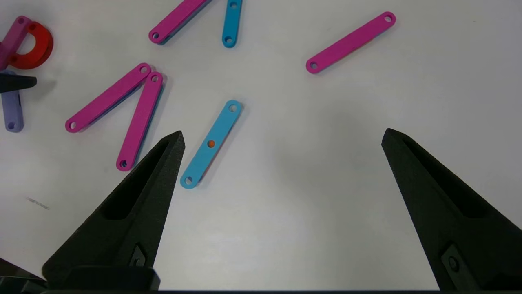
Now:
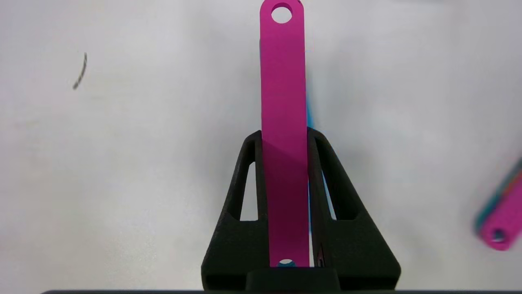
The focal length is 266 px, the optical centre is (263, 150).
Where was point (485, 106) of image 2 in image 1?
[338, 13]
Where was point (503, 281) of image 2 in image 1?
[314, 96]
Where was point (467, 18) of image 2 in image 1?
out of view
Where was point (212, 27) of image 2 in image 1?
out of view
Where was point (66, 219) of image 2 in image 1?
[114, 16]
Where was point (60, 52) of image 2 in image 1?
out of view
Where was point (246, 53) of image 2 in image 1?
out of view
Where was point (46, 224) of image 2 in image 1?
[104, 16]
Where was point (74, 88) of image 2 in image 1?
out of view
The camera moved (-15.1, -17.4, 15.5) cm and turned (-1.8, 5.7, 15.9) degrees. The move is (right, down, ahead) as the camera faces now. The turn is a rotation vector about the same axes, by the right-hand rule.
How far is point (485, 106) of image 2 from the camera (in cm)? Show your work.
In image 1: (338, 13)
Lens distortion: small
With the camera's turn undone = (338, 13) rotated by (1.8, -5.7, -15.9) degrees = (270, -7)
Parallax in x = 270 - 485 = -215 px
Pixels from centre = 270 - 263 = 7 px
Depth = (focal length * move right - pixels from centre * move ahead) / parallax = (266 * (-15.1) - 7 * 15.5) / (-215) = (-4016.6 - 108.5) / (-215) = -4125.1 / (-215) = 19.2 cm
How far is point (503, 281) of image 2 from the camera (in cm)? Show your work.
In image 1: (314, 96)
Lens distortion: small
With the camera's turn undone = (314, 96) rotated by (1.8, -5.7, -15.9) degrees = (270, 80)
Parallax in x = 270 - 503 = -233 px
Pixels from centre = 270 - 263 = 7 px
Depth = (focal length * move right - pixels from centre * move ahead) / parallax = (266 * (-15.1) - 7 * 15.5) / (-233) = (-4016.6 - 108.5) / (-233) = -4125.1 / (-233) = 17.7 cm
